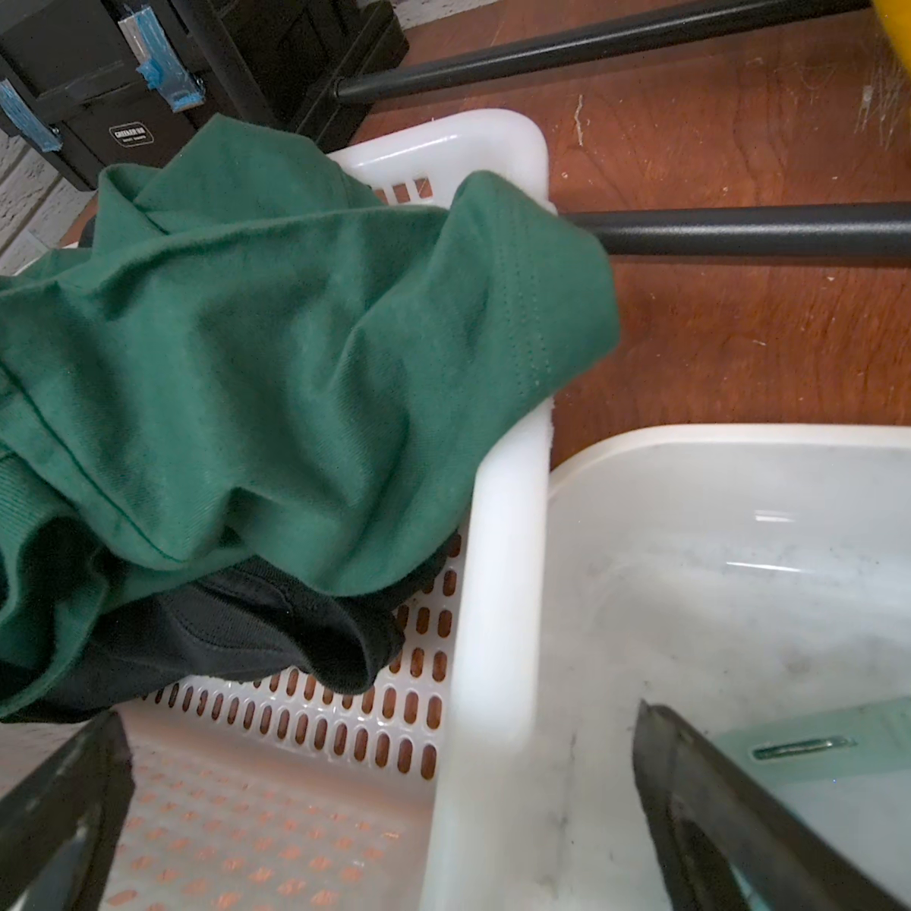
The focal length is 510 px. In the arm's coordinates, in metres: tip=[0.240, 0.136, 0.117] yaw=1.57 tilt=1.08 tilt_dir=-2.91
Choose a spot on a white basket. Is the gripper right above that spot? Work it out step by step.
White basket: pixel (307, 799)
Where the gripper would land: (509, 768)
Offset right in the picture ≈ -0.073 m
Offset up in the picture ≈ -0.009 m
Picture right, in the arm's axes = (cos(yaw), sin(yaw)) = (cos(1.57), sin(1.57)) = (0.001, 1.000)
Picture up, in the arm's axes = (-sin(yaw), cos(yaw)) = (-1.000, 0.001)
Move = offset right × picture right + offset up × picture up = -0.073 × (0.001, 1.000) + (-0.009) × (-1.000, 0.001) = (0.009, -0.073) m
New position = tip + move = (0.240, 0.136) + (0.009, -0.073) = (0.249, 0.063) m
Length of the move = √(0.009² + (-0.073)²) = 0.074 m
Lined up (within 0.02 m)? 0.074 ≥ 0.02, so no
